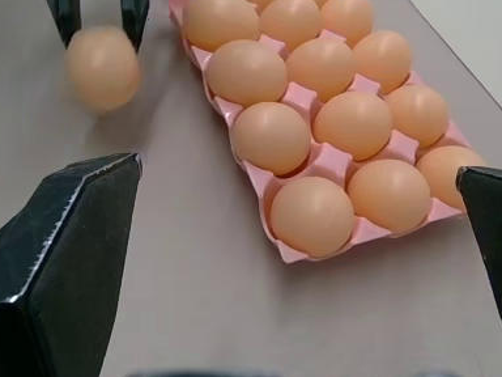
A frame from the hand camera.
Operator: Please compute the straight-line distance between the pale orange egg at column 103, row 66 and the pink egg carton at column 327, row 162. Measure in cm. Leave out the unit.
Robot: 12.6
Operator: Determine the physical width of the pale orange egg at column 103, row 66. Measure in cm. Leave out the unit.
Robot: 3.7
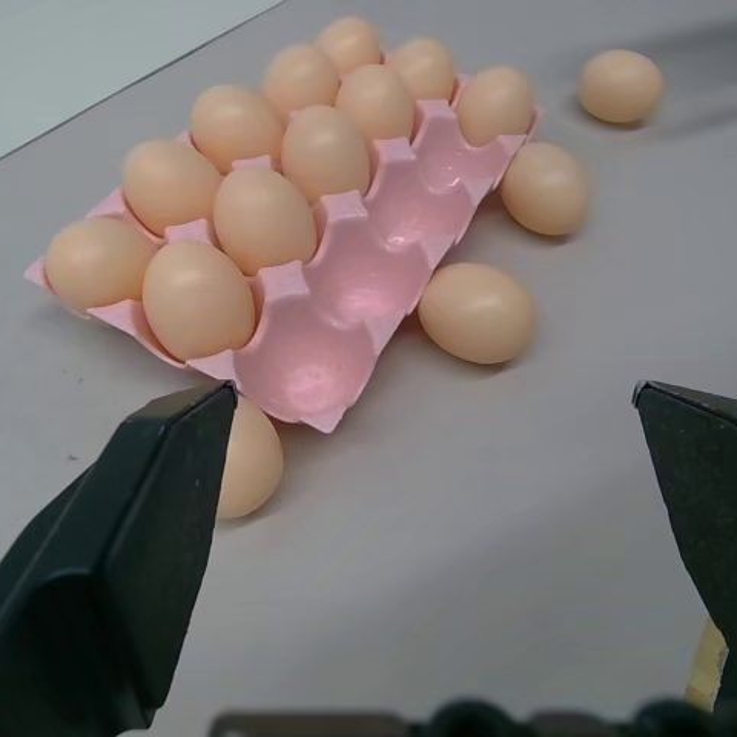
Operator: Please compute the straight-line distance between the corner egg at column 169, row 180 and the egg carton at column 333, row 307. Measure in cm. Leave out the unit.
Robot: 8.2
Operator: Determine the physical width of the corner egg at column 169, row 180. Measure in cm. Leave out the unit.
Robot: 3.7
